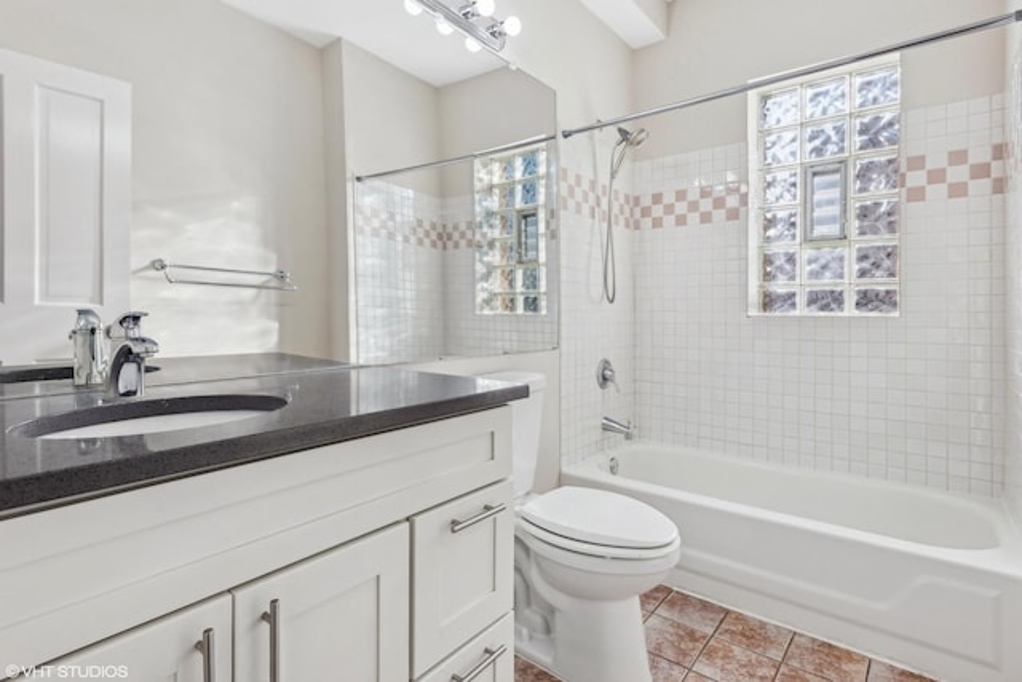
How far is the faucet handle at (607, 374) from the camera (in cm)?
267.4
